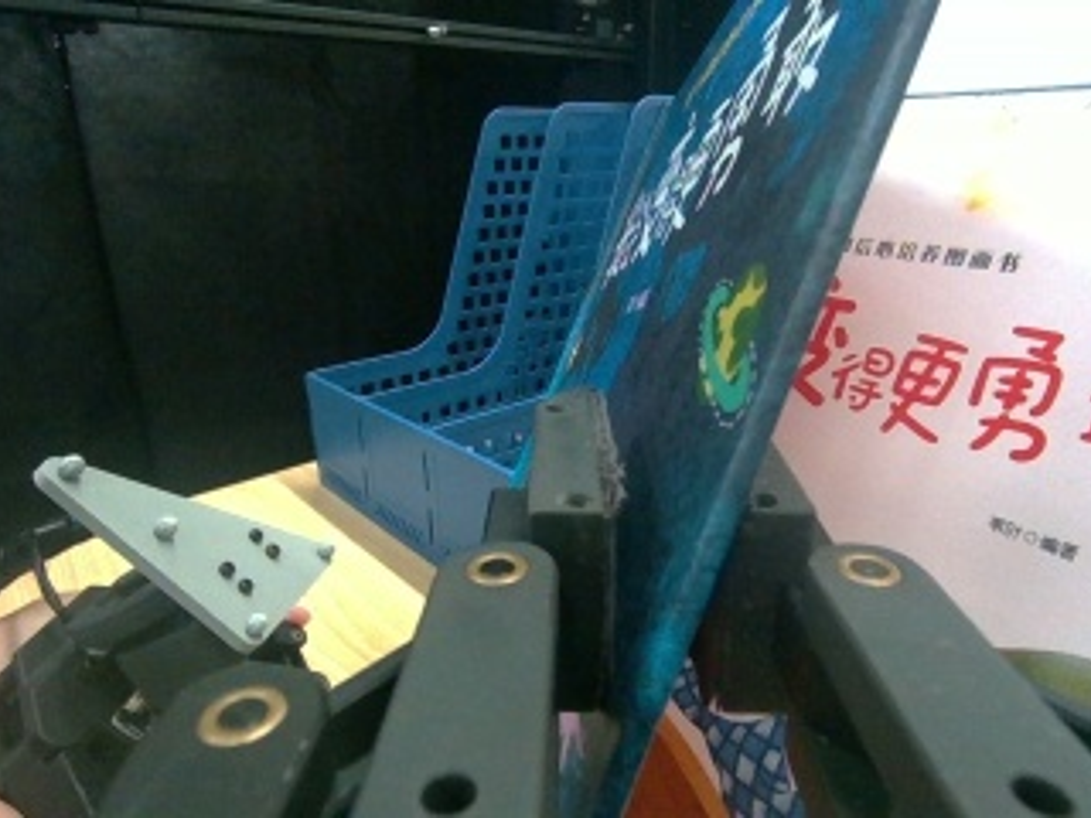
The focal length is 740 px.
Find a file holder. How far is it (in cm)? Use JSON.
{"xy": [451, 393], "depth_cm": 54.3}
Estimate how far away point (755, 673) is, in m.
0.082
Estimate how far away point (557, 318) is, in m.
0.578
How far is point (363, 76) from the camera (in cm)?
124.8
